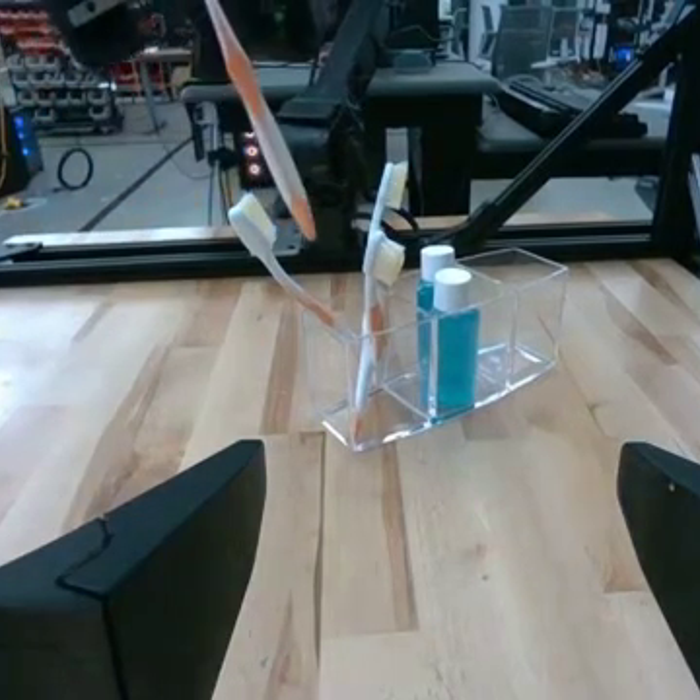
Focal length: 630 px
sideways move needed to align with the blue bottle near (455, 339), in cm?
right 3.2 cm
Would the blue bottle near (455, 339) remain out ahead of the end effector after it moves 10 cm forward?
yes
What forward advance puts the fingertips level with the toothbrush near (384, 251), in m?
~0.271 m
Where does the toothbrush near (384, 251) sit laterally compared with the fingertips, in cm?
left 1.3 cm
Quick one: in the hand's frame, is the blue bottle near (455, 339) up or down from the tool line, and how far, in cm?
down 7.0 cm
